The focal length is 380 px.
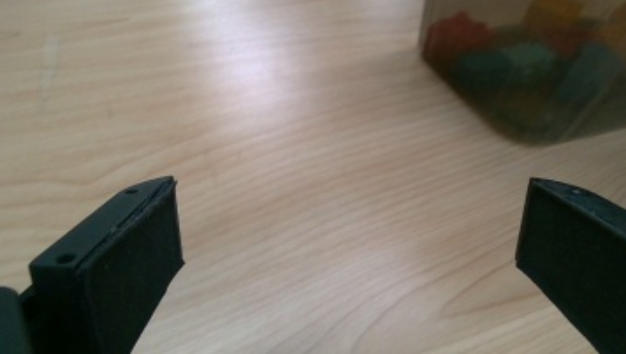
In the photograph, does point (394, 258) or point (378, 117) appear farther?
point (378, 117)

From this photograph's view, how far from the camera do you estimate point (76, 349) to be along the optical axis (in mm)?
61

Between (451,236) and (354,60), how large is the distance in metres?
0.144

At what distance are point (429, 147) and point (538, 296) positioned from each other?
9.0 cm

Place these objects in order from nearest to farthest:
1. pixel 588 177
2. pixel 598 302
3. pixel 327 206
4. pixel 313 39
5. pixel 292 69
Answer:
pixel 598 302, pixel 327 206, pixel 588 177, pixel 292 69, pixel 313 39

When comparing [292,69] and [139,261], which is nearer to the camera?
[139,261]

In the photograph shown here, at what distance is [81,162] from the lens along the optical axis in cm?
18.7

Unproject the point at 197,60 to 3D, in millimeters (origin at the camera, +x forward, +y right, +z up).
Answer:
(252, -76, 77)

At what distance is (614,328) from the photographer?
0.219 feet

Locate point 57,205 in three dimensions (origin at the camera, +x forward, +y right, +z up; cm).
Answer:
(17.0, -11.5, -1.3)

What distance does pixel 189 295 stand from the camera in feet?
0.485

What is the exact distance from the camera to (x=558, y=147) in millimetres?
216

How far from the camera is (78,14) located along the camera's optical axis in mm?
283

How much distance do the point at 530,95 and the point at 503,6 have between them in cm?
4.8

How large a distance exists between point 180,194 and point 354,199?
0.082 m

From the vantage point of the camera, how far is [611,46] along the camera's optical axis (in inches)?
6.35

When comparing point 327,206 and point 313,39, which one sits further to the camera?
point 313,39

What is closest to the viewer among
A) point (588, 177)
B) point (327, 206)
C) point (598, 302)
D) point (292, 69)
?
point (598, 302)

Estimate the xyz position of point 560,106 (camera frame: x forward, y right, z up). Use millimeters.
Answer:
(189, 124, 35)

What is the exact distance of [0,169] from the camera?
0.182 metres

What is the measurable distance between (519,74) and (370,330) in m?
0.151

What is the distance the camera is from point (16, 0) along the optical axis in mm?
292

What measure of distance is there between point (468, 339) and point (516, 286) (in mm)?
34
